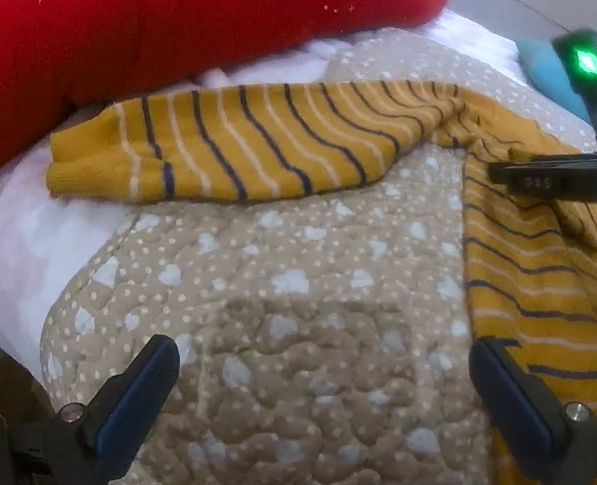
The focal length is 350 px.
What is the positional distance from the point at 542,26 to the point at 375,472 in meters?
2.601

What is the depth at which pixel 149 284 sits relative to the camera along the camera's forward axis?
0.164m

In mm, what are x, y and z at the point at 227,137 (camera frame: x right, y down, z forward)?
(-56, -81, 254)

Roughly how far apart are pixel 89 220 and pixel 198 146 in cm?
10.0

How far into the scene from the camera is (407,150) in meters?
0.275

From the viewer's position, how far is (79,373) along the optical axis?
137 millimetres

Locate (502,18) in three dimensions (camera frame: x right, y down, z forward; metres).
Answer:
(1.323, -1.498, 1.632)

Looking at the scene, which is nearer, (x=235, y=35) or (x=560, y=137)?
(x=235, y=35)

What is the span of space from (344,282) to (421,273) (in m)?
0.055

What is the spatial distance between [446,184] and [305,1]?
0.947 feet

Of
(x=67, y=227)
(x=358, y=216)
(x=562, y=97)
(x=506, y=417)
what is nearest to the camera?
(x=506, y=417)

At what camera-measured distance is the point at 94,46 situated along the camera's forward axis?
0.653ft

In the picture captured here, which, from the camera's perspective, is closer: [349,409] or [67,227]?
[349,409]

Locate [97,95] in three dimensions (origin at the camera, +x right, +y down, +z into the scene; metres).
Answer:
(-0.180, -0.127, 0.247)

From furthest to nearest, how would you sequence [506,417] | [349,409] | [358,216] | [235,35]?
1. [235,35]
2. [358,216]
3. [349,409]
4. [506,417]

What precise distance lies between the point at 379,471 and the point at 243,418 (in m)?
0.066

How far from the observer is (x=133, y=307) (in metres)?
0.155

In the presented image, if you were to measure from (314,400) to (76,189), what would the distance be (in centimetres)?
17.8

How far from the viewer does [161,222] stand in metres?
0.189

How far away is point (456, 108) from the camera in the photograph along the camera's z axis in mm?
343

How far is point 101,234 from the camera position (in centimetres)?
17.7

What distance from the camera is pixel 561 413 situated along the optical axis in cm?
5.8

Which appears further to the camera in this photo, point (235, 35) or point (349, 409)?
point (235, 35)
